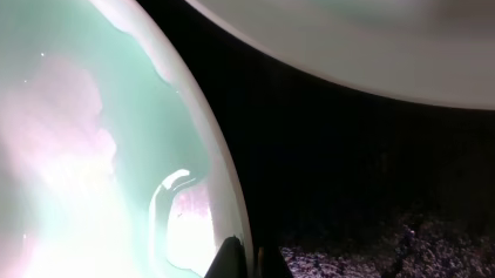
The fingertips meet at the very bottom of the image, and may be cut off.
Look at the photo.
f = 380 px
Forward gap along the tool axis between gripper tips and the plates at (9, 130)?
Close to 0.030 metres.

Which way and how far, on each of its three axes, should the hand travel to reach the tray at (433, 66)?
Head 0.043 metres right, 0.049 metres up and 0.011 metres forward.

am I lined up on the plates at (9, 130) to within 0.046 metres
nope

